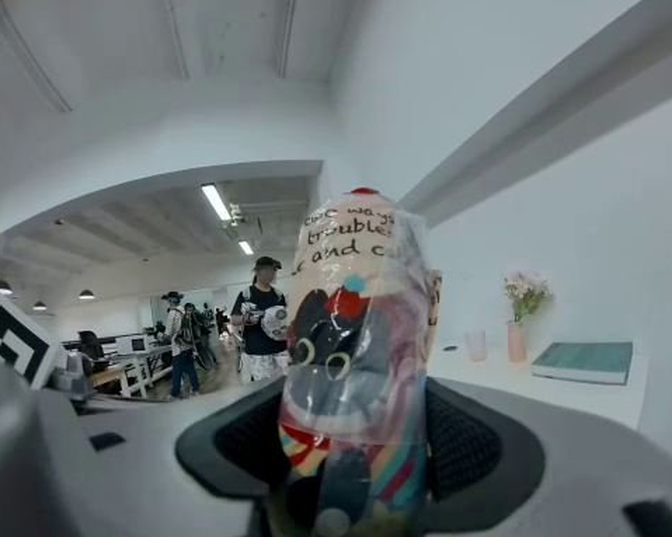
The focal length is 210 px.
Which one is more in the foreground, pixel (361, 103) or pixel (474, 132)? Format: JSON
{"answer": "pixel (474, 132)"}
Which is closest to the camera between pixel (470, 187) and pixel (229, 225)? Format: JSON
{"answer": "pixel (470, 187)"}
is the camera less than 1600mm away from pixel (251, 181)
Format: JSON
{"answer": false}
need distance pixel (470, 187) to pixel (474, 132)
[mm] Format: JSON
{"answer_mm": 260}
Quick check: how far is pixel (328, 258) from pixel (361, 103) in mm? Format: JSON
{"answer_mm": 1538}
